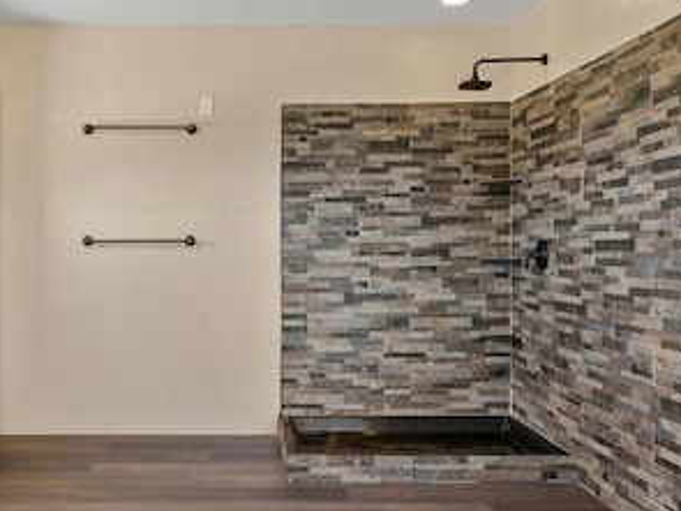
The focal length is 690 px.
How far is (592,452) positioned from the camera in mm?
3297

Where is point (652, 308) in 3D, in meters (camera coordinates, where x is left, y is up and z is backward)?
(-1.16, -0.19, -2.80)

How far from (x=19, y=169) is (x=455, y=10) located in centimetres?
265

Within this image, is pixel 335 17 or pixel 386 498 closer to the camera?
pixel 386 498

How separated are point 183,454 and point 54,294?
1.20m

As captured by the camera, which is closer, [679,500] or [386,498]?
[679,500]

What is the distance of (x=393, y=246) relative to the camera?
4150mm

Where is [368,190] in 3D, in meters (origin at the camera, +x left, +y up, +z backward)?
(-0.15, 0.39, -4.12)

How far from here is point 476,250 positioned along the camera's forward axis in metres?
4.22

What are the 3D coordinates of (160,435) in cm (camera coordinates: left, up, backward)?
(106, -105, -395)

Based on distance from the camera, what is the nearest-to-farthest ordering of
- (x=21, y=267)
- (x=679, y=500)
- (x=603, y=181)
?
1. (x=679, y=500)
2. (x=603, y=181)
3. (x=21, y=267)

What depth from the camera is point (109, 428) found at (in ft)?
12.9

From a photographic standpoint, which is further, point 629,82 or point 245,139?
point 245,139

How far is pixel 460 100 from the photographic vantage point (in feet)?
13.7

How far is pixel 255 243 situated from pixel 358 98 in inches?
41.9

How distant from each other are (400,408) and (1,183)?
2696 mm

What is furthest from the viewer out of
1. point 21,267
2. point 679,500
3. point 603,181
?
point 21,267

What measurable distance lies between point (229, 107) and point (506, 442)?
2.48 m

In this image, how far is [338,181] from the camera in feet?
13.4

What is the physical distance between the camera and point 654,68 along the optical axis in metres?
2.77

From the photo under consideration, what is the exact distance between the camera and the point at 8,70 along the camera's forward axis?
380 centimetres

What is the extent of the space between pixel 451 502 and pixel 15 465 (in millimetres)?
2135

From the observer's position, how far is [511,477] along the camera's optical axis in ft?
11.3
